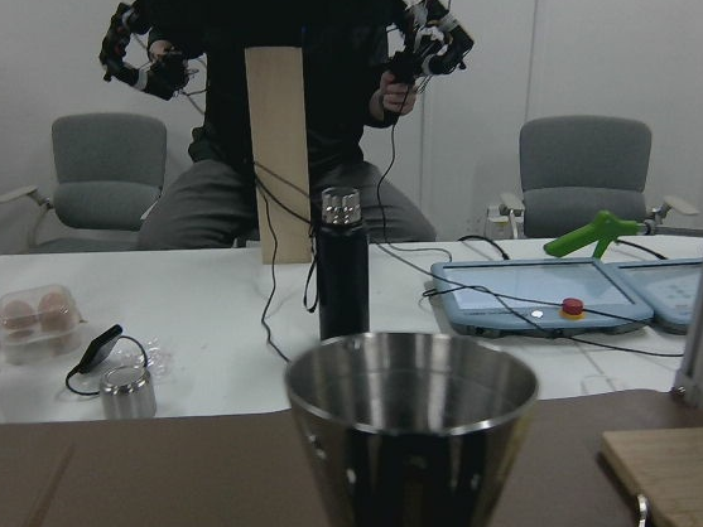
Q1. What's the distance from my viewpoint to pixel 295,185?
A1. Around 105.6 cm

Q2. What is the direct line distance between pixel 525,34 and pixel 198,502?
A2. Around 224.1 cm

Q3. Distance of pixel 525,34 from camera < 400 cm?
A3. Yes

